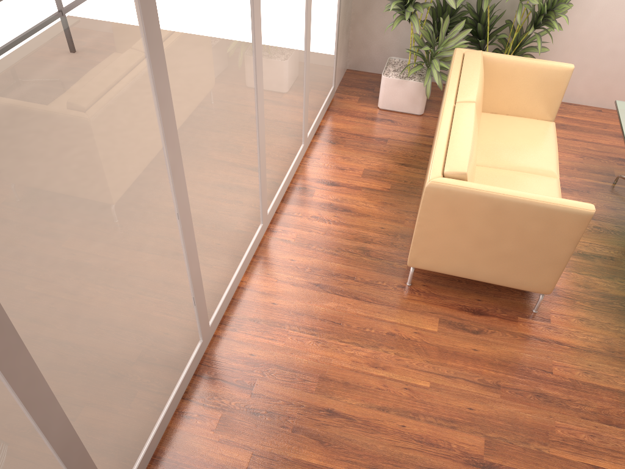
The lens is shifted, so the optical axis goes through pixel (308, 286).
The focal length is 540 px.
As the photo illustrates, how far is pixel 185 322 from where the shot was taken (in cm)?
265

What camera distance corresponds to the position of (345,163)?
171 inches

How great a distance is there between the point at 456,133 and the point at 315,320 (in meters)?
1.37

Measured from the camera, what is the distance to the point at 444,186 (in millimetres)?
2857

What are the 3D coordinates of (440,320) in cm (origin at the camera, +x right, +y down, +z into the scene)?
(79, 20, 324)

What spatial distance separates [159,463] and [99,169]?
1.52 metres

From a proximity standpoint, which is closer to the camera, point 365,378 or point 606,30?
point 365,378

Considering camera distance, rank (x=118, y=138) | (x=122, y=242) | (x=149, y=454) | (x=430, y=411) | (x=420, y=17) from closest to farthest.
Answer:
1. (x=118, y=138)
2. (x=122, y=242)
3. (x=149, y=454)
4. (x=430, y=411)
5. (x=420, y=17)

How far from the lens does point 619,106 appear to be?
3.97 metres

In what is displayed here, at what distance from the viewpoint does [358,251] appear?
364cm

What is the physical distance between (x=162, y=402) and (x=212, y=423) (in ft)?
0.97

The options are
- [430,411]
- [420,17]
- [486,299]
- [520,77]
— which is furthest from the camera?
[420,17]

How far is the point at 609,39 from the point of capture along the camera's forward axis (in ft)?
15.4

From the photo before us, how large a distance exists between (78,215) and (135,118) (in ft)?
1.37

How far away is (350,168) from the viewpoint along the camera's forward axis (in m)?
4.30

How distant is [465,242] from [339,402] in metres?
1.15

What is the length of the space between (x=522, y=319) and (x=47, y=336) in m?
2.67

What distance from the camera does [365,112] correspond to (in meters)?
4.91

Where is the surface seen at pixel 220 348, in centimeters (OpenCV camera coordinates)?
(-50, 35, 305)

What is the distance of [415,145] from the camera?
4.55 m

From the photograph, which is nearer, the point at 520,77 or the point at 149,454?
the point at 149,454

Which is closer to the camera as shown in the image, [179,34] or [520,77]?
[179,34]

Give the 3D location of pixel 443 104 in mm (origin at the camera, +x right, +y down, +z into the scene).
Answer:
(864, -1170, 3450)
